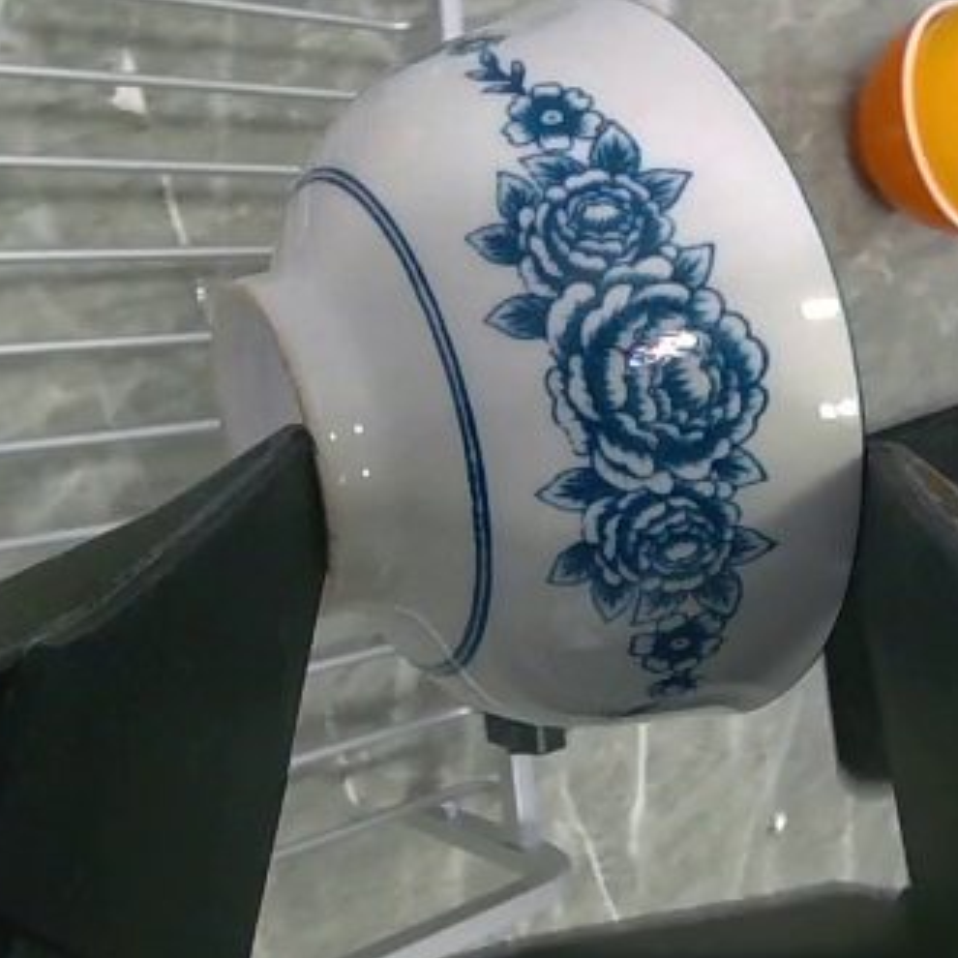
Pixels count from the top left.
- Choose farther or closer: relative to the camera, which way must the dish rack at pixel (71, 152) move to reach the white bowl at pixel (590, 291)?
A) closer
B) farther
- A)
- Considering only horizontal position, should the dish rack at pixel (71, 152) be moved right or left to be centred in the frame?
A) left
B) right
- B)
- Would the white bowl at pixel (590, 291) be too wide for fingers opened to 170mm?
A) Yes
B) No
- B)
